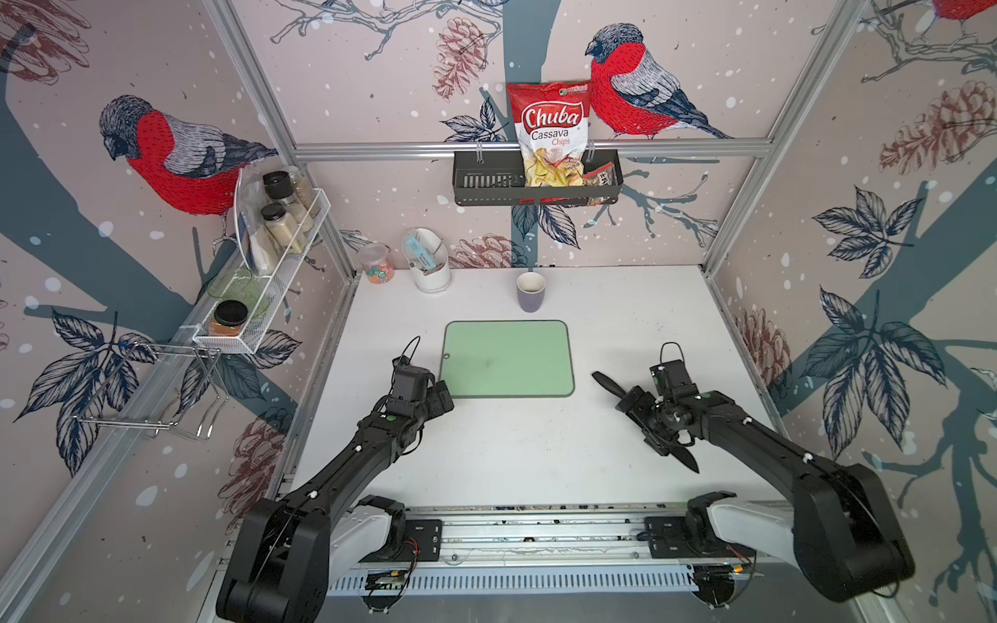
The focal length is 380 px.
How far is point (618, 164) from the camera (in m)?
0.890
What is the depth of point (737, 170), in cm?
104.8
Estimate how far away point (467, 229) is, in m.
1.175
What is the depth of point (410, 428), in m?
0.643
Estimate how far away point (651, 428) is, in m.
0.774
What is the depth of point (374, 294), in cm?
117.0
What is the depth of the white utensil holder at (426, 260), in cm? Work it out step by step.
Physical size: about 19.7 cm
Opposite edges: (423, 228), (430, 293)
Apparent size = sqrt((430 - 423)^2 + (293 - 228)^2) = 65 px
Depth = focal length * physical size / apparent size = 380 * 19.7 / 65 = 115.2 cm
